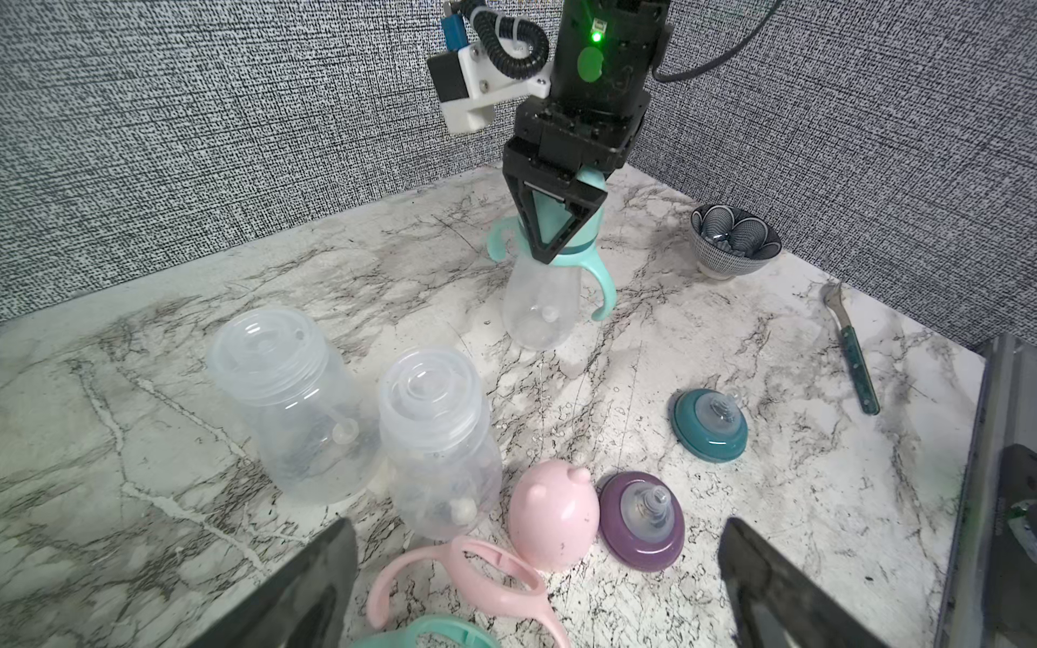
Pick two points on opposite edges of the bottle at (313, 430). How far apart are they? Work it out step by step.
Real span ≈ 13.5 cm
Opposite edges: (245, 312), (351, 494)
Span in pixels = sqrt((351 - 245)^2 + (494 - 312)^2) = 211 px
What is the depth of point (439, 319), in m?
0.380
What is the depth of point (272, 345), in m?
0.185
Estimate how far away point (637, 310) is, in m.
0.422
